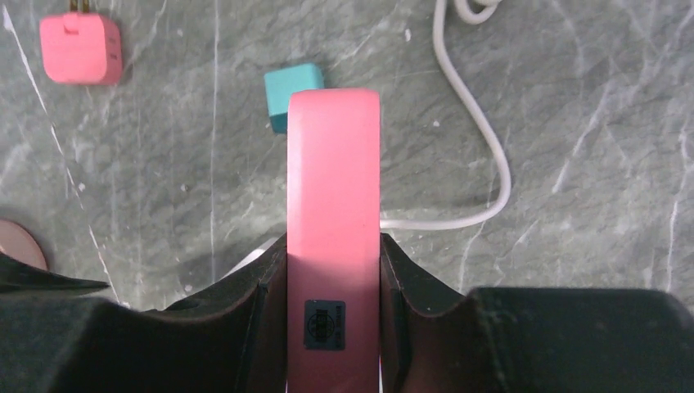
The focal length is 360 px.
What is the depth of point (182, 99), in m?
0.303
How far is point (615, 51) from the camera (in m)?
0.236
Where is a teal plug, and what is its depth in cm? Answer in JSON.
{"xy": [287, 81], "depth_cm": 25.7}
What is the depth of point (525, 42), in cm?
24.6
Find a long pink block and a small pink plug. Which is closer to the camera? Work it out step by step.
Long pink block: pixel (333, 130), depth ≈ 11.7 cm
Small pink plug: pixel (80, 34), depth ≈ 29.4 cm
Comparison: 11.7 < 29.4
Closer: long pink block
